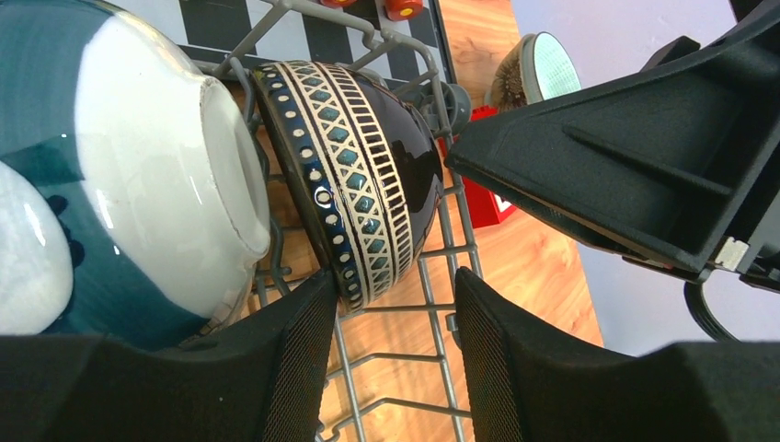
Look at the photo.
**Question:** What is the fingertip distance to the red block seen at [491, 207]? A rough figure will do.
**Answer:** 0.21 m

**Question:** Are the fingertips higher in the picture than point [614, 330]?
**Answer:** Yes

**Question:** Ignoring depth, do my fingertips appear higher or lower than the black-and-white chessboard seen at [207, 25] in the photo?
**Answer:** Lower

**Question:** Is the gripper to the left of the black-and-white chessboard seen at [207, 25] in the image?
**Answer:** No

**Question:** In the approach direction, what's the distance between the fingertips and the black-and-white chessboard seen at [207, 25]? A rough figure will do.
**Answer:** 0.11 m

